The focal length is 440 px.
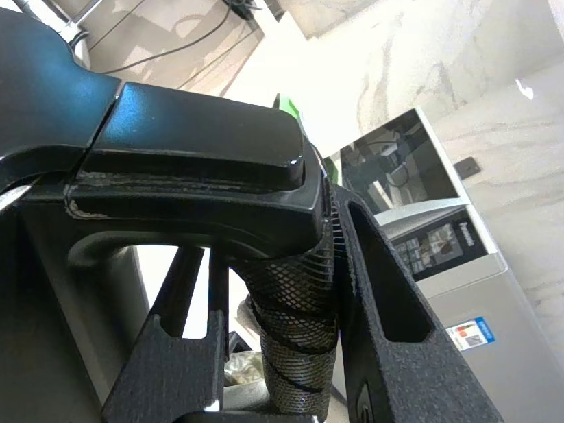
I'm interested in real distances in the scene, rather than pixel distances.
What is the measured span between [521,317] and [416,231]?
0.15 m

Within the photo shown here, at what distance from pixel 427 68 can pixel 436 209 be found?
1.16 m

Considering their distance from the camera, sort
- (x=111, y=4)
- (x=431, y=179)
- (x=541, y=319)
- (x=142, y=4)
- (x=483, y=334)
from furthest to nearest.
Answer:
1. (x=142, y=4)
2. (x=111, y=4)
3. (x=541, y=319)
4. (x=431, y=179)
5. (x=483, y=334)

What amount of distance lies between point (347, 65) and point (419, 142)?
3.094 feet

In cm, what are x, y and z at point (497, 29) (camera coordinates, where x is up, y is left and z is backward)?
(57.6, -68.3, -145.8)

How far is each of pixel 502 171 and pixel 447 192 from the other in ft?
2.36

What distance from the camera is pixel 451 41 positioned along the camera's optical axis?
1.54m

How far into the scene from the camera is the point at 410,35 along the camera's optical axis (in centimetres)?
154.9

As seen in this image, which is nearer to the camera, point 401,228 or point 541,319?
point 401,228

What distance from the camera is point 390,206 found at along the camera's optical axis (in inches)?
27.10

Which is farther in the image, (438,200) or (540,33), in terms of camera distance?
(540,33)

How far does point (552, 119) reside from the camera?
1278 millimetres

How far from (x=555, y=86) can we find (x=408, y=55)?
1.505ft

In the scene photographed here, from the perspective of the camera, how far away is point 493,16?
1.44m

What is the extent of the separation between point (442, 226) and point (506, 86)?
1.23m

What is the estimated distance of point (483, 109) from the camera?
1541mm

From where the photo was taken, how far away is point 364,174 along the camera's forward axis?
2.707 ft

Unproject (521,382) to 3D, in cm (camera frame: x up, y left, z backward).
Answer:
(-22.1, -30.8, -58.5)

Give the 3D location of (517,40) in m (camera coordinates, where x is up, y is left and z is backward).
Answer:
(0.539, -0.739, -1.449)

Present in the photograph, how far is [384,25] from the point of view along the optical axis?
153.4cm

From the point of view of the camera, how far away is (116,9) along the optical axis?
1299 millimetres

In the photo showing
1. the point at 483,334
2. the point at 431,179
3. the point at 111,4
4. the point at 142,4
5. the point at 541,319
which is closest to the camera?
the point at 483,334
